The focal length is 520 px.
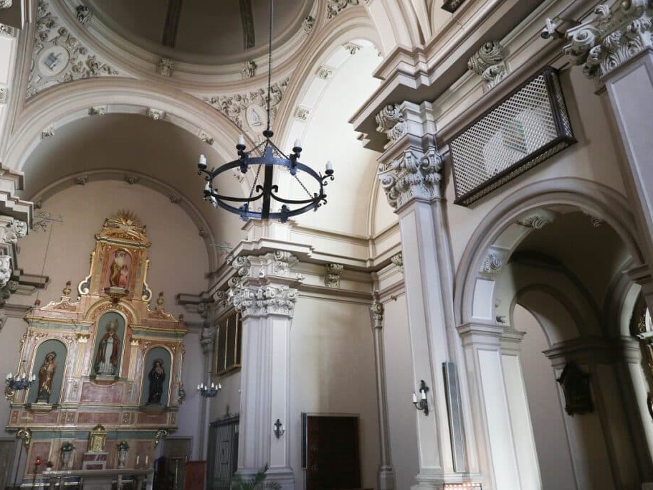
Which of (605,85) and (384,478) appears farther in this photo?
(384,478)

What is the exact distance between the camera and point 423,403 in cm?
578

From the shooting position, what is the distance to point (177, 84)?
38.4 feet

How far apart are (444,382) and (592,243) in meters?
3.13

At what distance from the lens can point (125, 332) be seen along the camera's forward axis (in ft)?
42.6

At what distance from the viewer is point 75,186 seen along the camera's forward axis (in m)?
13.6

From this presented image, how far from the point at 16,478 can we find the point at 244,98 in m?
9.44

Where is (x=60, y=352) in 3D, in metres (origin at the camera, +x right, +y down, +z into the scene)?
(-6.19, 2.51, 12.15)

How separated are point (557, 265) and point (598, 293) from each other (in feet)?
2.63

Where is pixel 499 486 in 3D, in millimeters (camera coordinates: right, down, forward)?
(1702, 2363, 5137)

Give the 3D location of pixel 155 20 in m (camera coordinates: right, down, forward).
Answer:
(-3.64, -4.77, 11.11)

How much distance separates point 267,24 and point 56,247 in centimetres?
749

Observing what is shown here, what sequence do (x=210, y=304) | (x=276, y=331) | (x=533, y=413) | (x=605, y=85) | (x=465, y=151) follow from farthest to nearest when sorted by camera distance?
(x=210, y=304), (x=276, y=331), (x=533, y=413), (x=465, y=151), (x=605, y=85)

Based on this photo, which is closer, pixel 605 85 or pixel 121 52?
pixel 605 85

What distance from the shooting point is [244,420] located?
9555 mm

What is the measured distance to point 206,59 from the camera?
11792mm

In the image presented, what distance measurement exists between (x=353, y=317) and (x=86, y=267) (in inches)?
275

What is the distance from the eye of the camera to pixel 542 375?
826 cm

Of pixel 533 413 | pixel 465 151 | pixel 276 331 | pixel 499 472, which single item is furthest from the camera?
pixel 276 331

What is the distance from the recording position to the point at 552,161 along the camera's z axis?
16.8 ft

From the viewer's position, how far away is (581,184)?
15.6 ft

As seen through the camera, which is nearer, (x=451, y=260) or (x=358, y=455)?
(x=451, y=260)

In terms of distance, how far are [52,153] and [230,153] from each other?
4008 mm
